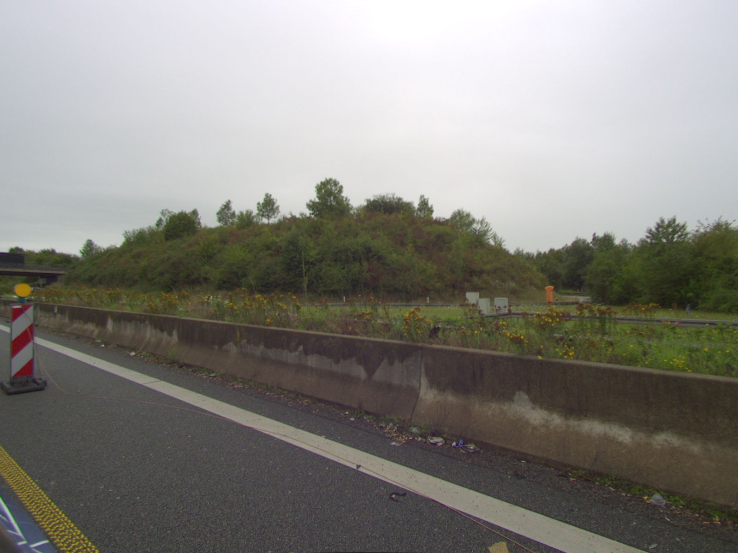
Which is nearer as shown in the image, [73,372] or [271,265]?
[73,372]

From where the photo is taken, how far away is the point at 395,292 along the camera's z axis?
59.0 m

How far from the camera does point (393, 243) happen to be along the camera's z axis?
215 feet

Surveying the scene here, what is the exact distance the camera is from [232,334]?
737 cm

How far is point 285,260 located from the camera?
56964 millimetres

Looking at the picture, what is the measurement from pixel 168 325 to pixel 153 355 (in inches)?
26.8

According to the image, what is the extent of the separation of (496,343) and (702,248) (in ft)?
132

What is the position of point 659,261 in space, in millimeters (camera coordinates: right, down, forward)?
(22758, -1184, 36139)

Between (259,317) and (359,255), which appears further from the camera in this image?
(359,255)

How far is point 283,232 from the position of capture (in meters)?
72.3

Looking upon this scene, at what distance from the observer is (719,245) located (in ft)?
119

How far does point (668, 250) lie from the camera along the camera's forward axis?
120ft

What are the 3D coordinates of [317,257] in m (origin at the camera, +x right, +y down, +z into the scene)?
(-6.92, -2.40, 60.97)

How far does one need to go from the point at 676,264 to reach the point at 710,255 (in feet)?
7.36

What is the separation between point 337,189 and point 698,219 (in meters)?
52.2

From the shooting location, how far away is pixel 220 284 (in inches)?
2415

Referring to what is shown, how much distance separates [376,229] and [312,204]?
1364cm

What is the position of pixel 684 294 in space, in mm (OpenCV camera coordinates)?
(24364, 1314, 35710)

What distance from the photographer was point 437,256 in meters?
67.6

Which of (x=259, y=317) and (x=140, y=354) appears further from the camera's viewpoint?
(x=140, y=354)

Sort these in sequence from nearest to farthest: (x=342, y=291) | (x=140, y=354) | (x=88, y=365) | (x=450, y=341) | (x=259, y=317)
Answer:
(x=450, y=341)
(x=259, y=317)
(x=88, y=365)
(x=140, y=354)
(x=342, y=291)

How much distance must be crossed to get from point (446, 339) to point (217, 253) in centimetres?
7070

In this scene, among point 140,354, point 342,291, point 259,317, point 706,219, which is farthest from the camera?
point 342,291
